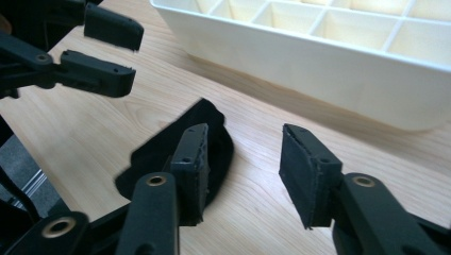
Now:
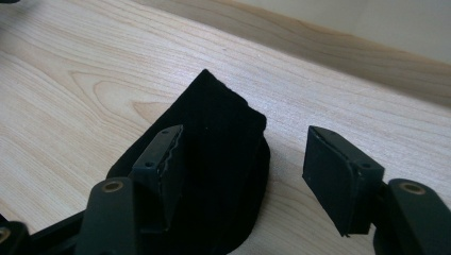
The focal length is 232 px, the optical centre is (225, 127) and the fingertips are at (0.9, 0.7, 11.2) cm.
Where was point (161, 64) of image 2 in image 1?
[180, 100]
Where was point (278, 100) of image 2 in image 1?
[247, 125]
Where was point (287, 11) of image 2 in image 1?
[259, 75]
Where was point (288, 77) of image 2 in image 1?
[255, 112]
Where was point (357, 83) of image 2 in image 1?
[297, 118]
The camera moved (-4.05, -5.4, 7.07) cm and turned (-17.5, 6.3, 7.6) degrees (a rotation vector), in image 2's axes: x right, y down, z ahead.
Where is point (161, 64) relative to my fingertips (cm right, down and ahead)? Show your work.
Same point in image 1: (180, 100)
Lens distortion: small
Without the rotation = (180, 100) rotated by (17.5, -6.3, -7.6) degrees = (139, 30)
Parallax in y = 30 − 64 = -34 px
Pixels from centre = 30 − 127 = -97 px
Depth = (focal length × move down − pixels from centre × move ahead) / parallax = (232 × (-5.4) − (-97) × 7.07) / (-34) = (-1252.8 − (-685.79)) / (-34) = -567.01 / (-34) = 16.7 cm
Right of the camera = (x − centre x) × depth / focal length = (161 − 225) × 16.7 / 232 = -4.6 cm
Down from the camera = (y − centre y) × depth / focal length = (64 − 127) × 16.7 / 232 = -4.5 cm
Offset = (right, down, depth) − fingertips = (-4.6, -4.5, 16.7) − (0.9, 0.7, 11.2) = (-5.5, -5.2, 5.5) cm
Would the fingertips close on that exact spot? no
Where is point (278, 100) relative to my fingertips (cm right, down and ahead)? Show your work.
Same point in image 1: (247, 125)
Lens distortion: small
Without the rotation = (247, 125) rotated by (17.5, -6.3, -7.6) degrees = (216, 51)
Parallax in x = 216 − 278 = -62 px
Pixels from centre = 216 − 225 = -9 px
Depth = (focal length × move right − pixels from centre × move ahead) / parallax = (232 × (-4.05) − (-9) × 7.07) / (-62) = (-939.6 − (-63.63)) / (-62) = -875.97 / (-62) = 14.1 cm
Right of the camera = (x − centre x) × depth / focal length = (278 − 225) × 14.1 / 232 = 3.2 cm
Down from the camera = (y − centre y) × depth / focal length = (100 − 127) × 14.1 / 232 = -1.6 cm
Offset = (right, down, depth) − fingertips = (3.2, -1.6, 14.1) − (0.9, 0.7, 11.2) = (2.3, -2.3, 2.9) cm
Would the fingertips close on that exact spot? no
